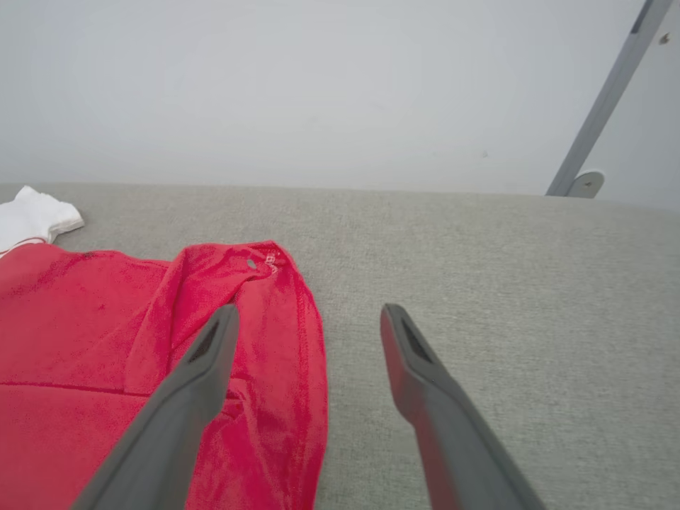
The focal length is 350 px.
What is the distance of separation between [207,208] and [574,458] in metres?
0.340

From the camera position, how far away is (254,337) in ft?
0.711

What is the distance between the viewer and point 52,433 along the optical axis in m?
0.184

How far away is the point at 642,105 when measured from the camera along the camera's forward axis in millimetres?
514

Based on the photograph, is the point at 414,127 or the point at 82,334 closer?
the point at 82,334

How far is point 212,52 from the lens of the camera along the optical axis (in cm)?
40.8

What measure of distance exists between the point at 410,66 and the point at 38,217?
0.439 meters

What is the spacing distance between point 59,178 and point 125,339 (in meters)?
0.485

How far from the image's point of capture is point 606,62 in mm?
419

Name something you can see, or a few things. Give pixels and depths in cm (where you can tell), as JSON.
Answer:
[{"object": "slanted metal strut", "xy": [609, 92]}, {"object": "plain white wall", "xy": [202, 84], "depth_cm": 43.7}]

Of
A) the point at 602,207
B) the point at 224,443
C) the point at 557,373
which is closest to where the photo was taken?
the point at 224,443

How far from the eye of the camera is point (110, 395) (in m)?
0.198

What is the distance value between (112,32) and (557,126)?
22.51 inches

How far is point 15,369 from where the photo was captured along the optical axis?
21.1 cm

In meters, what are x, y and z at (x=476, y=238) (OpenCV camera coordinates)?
(0.120, -0.015, 0.325)

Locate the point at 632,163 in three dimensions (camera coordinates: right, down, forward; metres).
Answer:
(0.454, -0.143, 0.580)

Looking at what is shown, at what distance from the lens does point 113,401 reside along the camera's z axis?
0.195 meters
